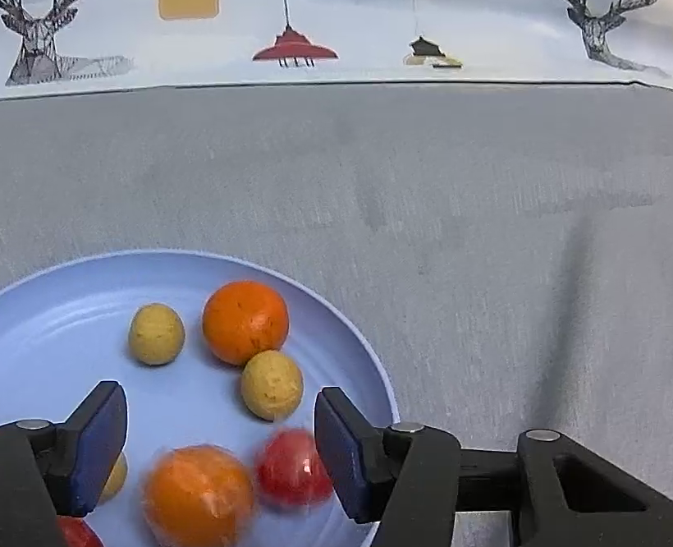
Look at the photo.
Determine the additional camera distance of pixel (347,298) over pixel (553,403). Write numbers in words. Five centimetres.
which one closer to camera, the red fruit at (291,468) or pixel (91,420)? Pixel (91,420).
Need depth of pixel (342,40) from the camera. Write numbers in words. Fifty-nine centimetres.
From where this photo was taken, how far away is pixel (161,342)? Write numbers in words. Twenty-six centimetres.
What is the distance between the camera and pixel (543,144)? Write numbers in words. Forty-seven centimetres.
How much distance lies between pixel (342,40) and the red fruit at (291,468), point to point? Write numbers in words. Forty-eight centimetres.
